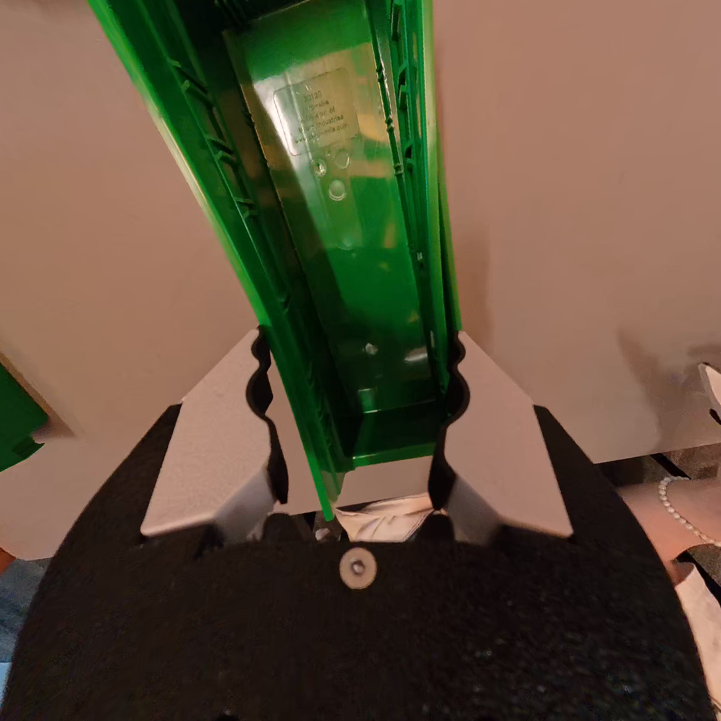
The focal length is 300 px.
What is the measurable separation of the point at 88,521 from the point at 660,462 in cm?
58.4

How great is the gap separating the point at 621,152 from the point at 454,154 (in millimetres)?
128

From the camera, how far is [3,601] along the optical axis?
6.853ft

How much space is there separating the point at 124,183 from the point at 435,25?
10.20 inches

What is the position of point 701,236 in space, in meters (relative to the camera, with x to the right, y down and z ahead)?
(0.294, -0.107, 0.261)

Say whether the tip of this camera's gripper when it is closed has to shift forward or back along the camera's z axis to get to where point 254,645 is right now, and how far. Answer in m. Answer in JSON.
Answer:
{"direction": "back", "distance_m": 0.111}

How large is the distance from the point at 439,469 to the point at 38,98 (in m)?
0.366

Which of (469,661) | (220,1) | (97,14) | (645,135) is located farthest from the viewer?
(645,135)

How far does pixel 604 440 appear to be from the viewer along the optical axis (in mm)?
372

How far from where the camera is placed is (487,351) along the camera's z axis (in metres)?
0.317

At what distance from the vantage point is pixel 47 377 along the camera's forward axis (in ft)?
1.102

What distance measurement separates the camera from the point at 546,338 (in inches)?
12.18

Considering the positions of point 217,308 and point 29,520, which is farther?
point 29,520

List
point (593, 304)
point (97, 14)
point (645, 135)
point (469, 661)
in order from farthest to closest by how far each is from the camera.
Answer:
point (593, 304)
point (645, 135)
point (97, 14)
point (469, 661)

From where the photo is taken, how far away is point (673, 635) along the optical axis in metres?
0.046

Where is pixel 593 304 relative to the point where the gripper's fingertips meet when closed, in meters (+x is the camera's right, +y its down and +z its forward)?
(0.224, -0.039, 0.139)

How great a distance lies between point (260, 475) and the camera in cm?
6.9

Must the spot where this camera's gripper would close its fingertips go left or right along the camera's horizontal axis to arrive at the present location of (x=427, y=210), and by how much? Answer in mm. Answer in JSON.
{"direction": "right", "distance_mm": 28}

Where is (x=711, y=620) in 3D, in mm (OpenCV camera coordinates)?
(421, 312, 363)

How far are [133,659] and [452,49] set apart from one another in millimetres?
317

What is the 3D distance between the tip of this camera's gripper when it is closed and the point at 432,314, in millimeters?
40

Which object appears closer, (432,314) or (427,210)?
(427,210)

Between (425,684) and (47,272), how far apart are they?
404 millimetres

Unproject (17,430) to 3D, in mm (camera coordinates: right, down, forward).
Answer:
(-371, 75, 327)

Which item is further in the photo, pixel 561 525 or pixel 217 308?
pixel 217 308

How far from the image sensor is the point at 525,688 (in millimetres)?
39

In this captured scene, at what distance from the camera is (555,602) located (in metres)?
0.046
